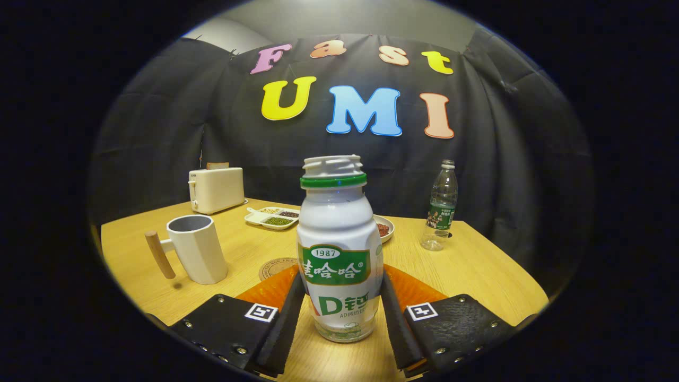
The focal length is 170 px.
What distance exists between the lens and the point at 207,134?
91.2 centimetres

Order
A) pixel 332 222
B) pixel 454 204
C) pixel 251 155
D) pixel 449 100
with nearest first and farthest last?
pixel 332 222, pixel 454 204, pixel 449 100, pixel 251 155

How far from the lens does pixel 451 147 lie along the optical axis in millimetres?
687

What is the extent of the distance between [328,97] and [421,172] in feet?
2.061

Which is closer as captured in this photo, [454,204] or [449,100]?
[454,204]

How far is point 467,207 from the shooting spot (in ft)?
2.331

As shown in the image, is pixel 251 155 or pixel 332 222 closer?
pixel 332 222

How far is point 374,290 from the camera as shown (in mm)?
103

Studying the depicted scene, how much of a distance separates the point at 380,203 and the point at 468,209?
461mm

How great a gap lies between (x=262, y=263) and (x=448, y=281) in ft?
1.059

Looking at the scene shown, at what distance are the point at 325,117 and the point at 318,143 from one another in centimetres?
15.7

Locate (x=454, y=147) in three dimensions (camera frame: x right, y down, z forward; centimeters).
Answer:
(53.4, -27.9, 68.1)

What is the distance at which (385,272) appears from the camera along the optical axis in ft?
0.387

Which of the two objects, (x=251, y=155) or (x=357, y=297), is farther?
(x=251, y=155)

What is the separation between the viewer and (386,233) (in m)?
0.403

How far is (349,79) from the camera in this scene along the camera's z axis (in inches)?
27.54

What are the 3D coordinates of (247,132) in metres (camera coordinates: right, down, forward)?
(-0.576, -0.451, 0.862)

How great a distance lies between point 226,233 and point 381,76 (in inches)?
39.89

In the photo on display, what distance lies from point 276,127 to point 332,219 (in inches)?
36.89

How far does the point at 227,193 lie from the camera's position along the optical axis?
59.3 cm

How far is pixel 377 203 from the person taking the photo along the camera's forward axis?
812 millimetres

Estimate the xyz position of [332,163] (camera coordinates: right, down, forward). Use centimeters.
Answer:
(-0.6, -2.2, 9.3)

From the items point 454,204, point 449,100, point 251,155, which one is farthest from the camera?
point 251,155
